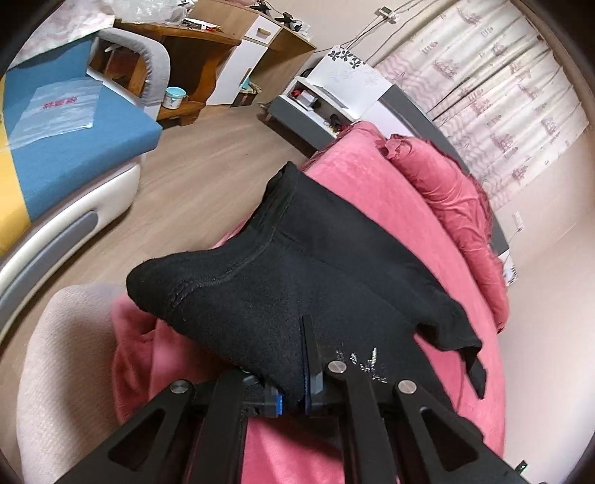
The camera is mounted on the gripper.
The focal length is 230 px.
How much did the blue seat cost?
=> Can't tell from the photo.
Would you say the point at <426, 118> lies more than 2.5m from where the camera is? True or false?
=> False
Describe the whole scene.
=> This is a tilted view of a bedroom, with a dark garment held by a black gripper over a bed with pink bedding. A blue seat with a yellow section is on the left, with wooden furniture behind it on a wood-look floor. A patterned curtain hangs beyond the head of the bed.
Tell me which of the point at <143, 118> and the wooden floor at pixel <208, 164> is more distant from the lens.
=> The wooden floor at pixel <208, 164>, it's more distant.
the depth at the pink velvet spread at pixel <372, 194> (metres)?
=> Roughly 0.578m from the viewpoint.
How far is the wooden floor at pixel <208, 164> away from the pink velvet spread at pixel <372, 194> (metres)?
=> About 0.760m, straight-line.
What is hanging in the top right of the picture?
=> A pale curtain with a floral pattern.
